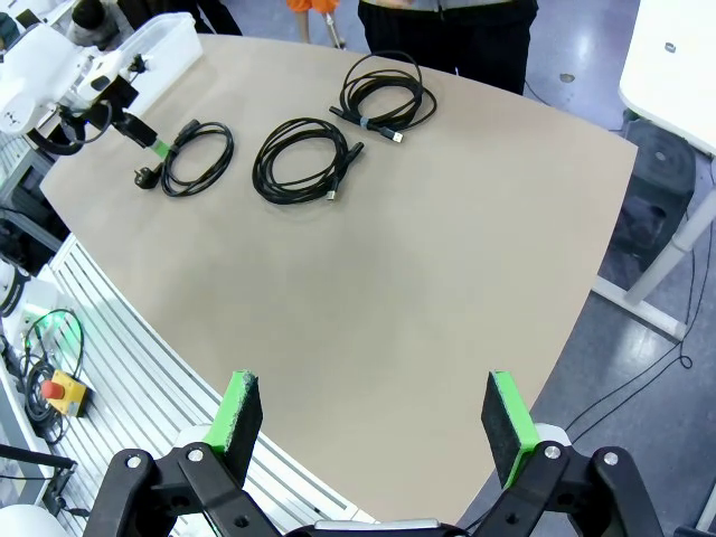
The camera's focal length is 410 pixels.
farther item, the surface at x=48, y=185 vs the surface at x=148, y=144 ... The surface at x=48, y=185.
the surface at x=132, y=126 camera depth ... 0.548 metres.
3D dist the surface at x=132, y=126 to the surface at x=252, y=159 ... 0.209 metres.
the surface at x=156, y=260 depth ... 0.590 metres.
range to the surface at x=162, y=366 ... 0.681 metres.
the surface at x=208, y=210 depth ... 0.603 metres.
